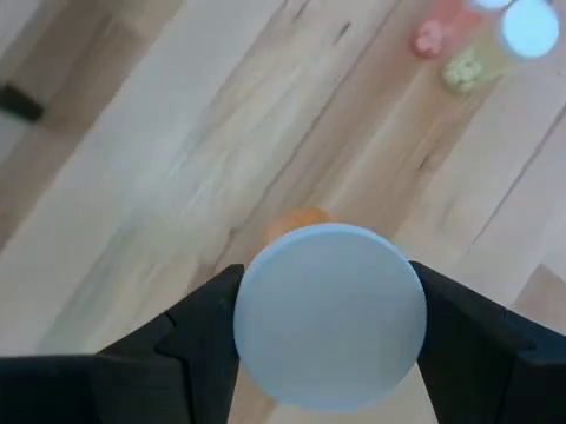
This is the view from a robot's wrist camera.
How far are pixel (320, 276) and pixel (64, 259) from each other?
[A] 66.2cm
[B] 34.4cm
[C] 17.9cm
[D] 127.3cm
[C]

What's the camera depth reading for pixel (495, 335)?
[A] 9.5cm
[B] 6.4cm
[B]

Estimate the camera's range to pixel (64, 259).
[A] 84.2cm
[B] 41.9cm
[C] 10.4cm
[D] 20.8cm
[D]

the depth at pixel (473, 378)?
[A] 3.5cm
[B] 6.9cm
[C] 4.9cm
[D] 9.8cm
[B]

Relative to the camera, is pixel (13, 194) farther off than pixel (486, 318)?
[A] No
[B] Yes
[B]

